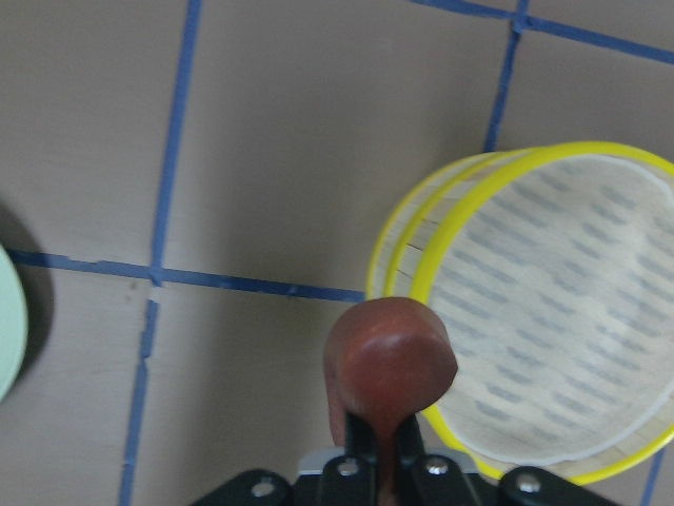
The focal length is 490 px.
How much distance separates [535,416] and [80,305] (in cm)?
34.5

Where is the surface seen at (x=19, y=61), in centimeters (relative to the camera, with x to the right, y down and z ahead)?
(-22.4, -13.5, 34.0)

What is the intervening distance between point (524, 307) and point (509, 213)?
0.216ft

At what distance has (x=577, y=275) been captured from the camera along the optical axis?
333mm

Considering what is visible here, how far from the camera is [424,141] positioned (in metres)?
0.39

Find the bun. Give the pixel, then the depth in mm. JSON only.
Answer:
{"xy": [390, 365], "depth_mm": 134}

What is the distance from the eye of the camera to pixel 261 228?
15.09 inches

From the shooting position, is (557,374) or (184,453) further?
(184,453)

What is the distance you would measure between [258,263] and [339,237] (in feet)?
0.22

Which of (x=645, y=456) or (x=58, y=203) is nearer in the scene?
(x=645, y=456)

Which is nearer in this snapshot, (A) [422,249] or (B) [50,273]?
(A) [422,249]

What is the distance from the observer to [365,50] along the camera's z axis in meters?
0.38

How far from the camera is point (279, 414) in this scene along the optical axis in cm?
40.9

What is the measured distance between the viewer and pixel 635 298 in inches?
13.47

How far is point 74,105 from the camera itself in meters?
0.35

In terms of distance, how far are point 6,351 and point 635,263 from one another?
17.62 inches

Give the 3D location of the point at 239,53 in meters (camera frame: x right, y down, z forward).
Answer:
(-0.074, -0.149, 0.361)

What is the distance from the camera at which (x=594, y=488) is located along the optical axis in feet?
1.55
